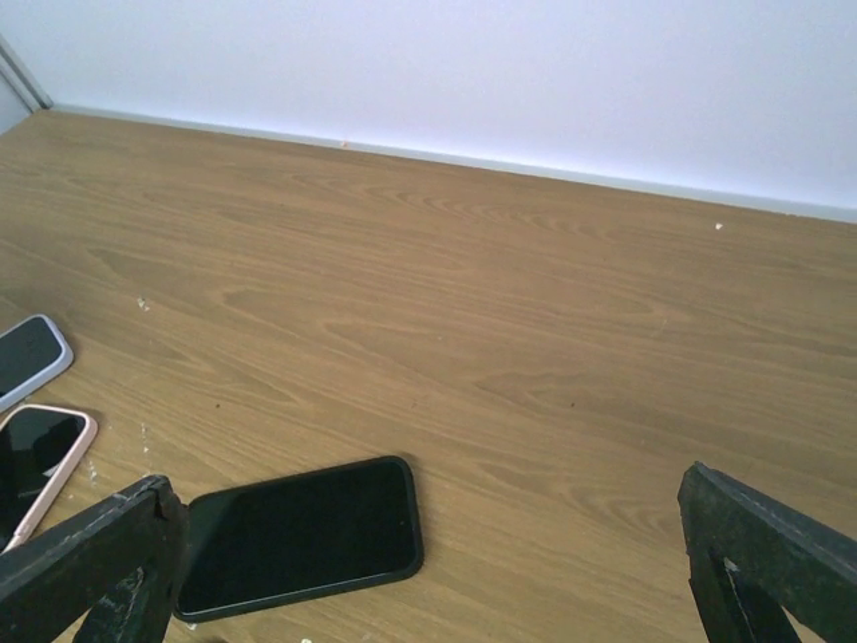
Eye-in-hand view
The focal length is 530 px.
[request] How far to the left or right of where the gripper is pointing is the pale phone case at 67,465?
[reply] Left 26.1 cm.
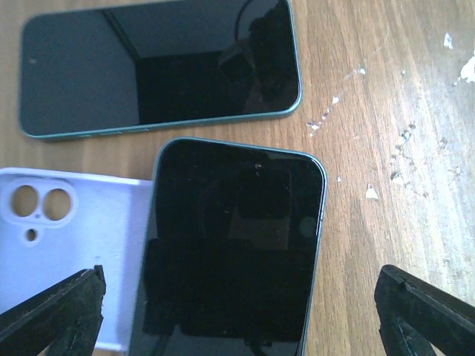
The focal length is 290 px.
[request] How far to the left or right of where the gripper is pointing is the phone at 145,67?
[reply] Left 4.8 cm.
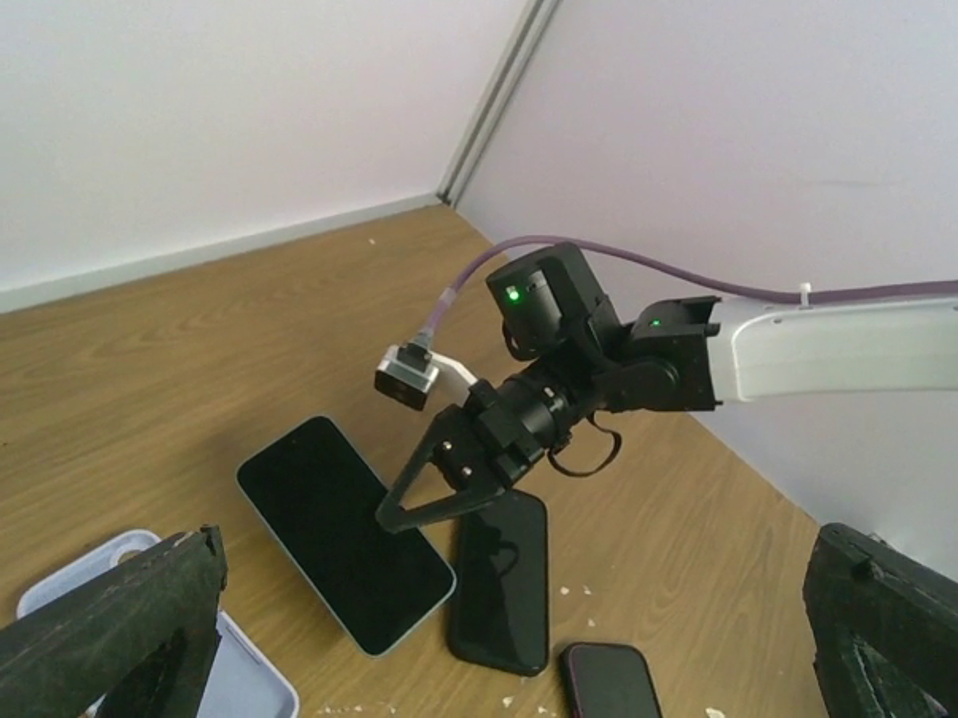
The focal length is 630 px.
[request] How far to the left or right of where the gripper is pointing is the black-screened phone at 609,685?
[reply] Right 7.4 cm.
